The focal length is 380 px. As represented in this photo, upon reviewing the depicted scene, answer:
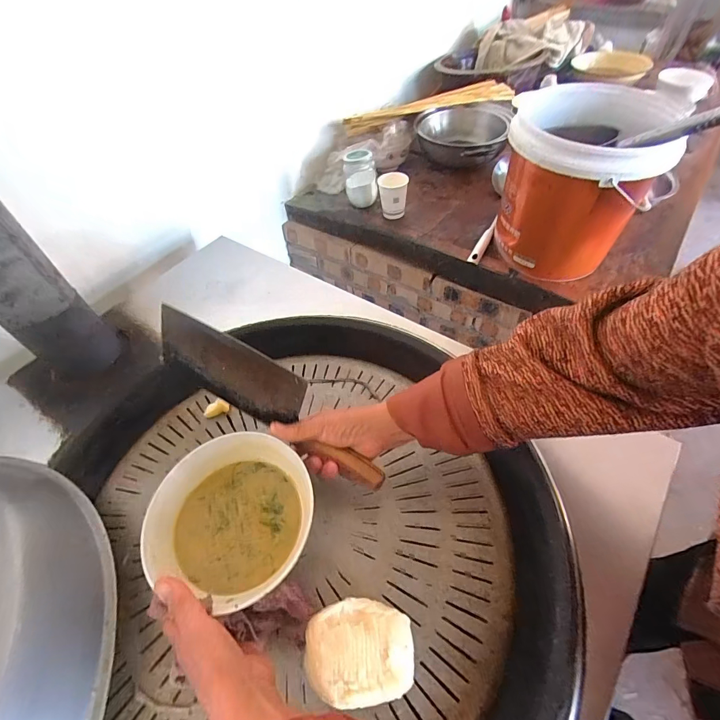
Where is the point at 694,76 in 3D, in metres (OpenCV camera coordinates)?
(1.011, -0.854, 1.142)

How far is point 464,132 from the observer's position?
1102 millimetres

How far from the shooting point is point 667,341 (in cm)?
26.1

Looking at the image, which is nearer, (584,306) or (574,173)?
(584,306)

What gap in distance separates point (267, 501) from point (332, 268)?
766mm

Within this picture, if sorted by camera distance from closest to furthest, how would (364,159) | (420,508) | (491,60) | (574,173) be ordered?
(420,508) → (574,173) → (364,159) → (491,60)

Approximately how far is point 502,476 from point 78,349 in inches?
24.24

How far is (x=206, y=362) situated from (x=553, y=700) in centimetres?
48.8

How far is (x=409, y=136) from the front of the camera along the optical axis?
103.2 centimetres

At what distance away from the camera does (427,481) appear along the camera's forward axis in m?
0.482

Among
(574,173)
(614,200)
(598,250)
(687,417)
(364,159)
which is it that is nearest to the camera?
(687,417)

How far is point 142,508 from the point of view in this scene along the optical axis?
493 millimetres

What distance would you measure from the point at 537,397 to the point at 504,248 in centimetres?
53.5

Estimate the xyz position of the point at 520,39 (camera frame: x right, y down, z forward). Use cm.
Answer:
(53.5, -106.9, 126.2)

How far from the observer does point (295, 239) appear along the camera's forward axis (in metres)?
1.085

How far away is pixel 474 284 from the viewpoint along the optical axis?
0.837 m

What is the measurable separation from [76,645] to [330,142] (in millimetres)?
1173

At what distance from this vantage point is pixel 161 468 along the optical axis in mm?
524

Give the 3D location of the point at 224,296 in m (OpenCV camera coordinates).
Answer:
(-0.243, -0.114, 0.677)

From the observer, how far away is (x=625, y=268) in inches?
30.46

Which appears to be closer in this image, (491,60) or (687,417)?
(687,417)

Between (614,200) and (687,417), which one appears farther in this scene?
(614,200)

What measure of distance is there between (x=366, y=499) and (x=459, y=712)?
0.697 feet
